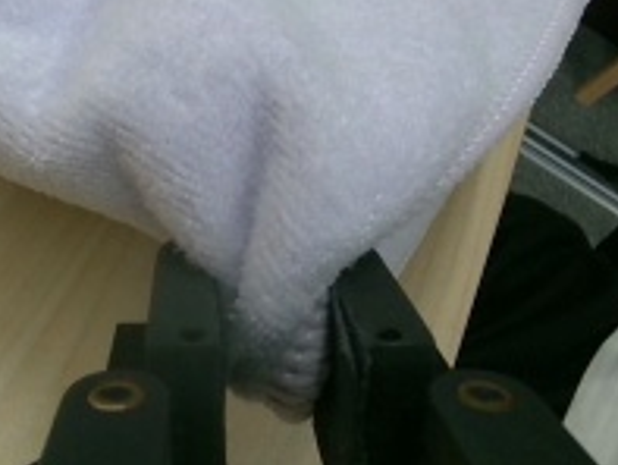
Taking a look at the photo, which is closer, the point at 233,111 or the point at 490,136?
the point at 233,111

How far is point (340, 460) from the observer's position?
0.284ft

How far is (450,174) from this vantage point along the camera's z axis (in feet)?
0.345

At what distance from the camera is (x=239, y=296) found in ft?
0.309

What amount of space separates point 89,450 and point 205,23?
5.9 cm

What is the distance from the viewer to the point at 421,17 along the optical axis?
0.110 m

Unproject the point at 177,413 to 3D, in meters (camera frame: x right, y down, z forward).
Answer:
(-0.015, 0.021, 0.076)

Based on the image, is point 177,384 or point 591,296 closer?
point 177,384

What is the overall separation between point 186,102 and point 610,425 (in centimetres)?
22.5

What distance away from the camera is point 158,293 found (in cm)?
8.7

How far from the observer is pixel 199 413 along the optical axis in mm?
76

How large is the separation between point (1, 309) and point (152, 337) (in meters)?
0.069

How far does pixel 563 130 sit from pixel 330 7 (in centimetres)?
137.9

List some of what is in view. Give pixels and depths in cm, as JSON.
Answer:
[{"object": "towel", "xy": [161, 23], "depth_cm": 9.2}]

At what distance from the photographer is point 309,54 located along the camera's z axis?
9.4 cm

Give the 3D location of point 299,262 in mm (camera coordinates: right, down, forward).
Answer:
(-2, 4, 92)

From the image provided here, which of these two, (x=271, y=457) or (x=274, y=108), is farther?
(x=271, y=457)

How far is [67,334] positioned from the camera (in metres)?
0.134
